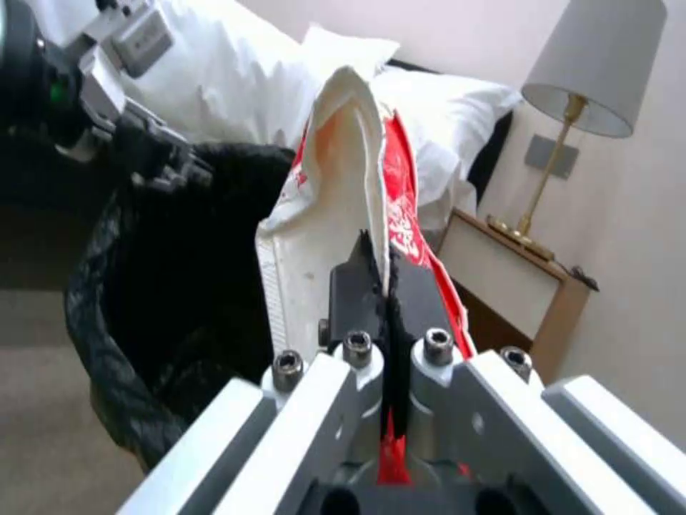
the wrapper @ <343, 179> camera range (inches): 5.7
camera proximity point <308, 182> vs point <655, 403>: point <308, 182>
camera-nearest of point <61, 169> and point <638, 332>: point <61, 169>
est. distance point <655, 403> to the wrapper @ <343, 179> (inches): 55.2
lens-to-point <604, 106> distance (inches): 37.6
